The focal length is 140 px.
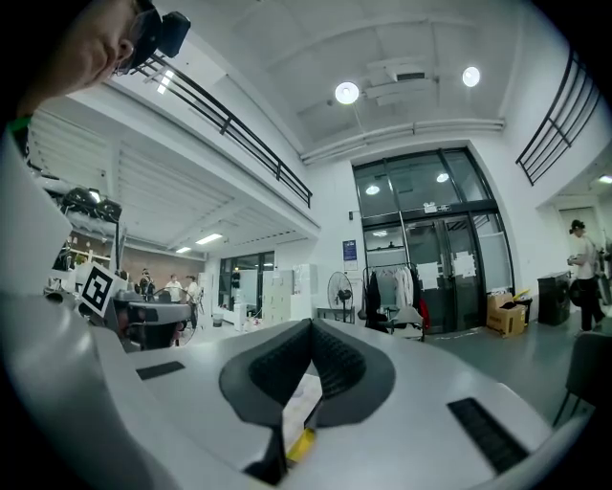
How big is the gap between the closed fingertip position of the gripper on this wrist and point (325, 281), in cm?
344.0

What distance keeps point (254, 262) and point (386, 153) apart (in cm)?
560.2

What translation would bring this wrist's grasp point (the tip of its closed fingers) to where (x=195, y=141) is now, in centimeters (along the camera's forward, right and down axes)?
(106.2, -128.4, -123.2)

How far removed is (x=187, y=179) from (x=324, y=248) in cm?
317.2

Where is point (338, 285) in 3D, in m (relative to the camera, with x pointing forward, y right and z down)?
(3.006, 0.612, 0.871)

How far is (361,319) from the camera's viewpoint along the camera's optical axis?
107.15 inches

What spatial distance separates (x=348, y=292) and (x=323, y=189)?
2.975 metres

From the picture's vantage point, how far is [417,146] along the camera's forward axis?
3170 mm

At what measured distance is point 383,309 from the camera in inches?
122.69

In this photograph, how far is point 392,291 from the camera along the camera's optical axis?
115.33 inches

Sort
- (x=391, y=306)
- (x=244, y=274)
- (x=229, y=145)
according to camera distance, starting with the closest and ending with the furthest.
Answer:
(x=229, y=145), (x=391, y=306), (x=244, y=274)

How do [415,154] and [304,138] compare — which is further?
[304,138]

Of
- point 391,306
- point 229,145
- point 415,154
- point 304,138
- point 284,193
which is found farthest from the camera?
point 304,138

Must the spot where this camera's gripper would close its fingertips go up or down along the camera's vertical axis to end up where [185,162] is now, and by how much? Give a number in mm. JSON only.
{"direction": "up", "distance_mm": 960}

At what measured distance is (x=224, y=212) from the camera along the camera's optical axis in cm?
248.7

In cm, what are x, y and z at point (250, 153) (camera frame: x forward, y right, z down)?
(219.4, -104.8, -161.5)

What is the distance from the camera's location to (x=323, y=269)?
138.14 inches

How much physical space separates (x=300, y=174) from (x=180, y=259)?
6.032 m

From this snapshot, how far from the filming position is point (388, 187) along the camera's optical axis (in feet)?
11.906

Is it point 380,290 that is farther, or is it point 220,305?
point 220,305

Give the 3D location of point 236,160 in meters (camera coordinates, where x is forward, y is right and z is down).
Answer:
(1.581, -0.933, -1.088)

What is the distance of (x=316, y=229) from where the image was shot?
366.7cm

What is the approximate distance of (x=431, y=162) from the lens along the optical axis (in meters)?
3.184

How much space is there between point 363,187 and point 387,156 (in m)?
1.293

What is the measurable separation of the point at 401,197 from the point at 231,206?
4056mm

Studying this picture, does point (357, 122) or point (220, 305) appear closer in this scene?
point (357, 122)

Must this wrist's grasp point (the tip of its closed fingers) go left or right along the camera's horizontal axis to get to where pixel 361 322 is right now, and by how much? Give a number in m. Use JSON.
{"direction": "right", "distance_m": 1.157}
